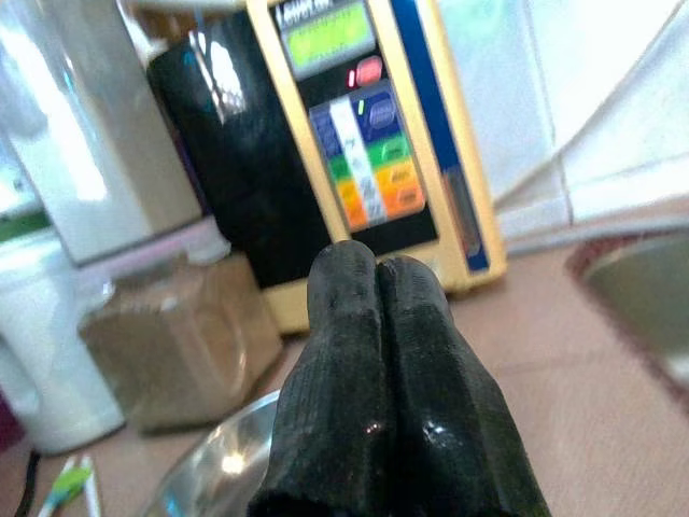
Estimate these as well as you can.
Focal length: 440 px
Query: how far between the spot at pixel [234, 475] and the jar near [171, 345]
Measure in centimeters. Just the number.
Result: 10.1
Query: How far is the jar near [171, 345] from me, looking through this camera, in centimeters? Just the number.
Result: 29.9
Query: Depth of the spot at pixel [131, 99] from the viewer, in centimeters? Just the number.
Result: 33.8
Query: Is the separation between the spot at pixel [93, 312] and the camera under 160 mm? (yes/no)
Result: No
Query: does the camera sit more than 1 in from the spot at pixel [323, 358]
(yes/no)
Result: Yes
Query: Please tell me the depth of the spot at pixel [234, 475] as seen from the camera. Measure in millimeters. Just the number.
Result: 248
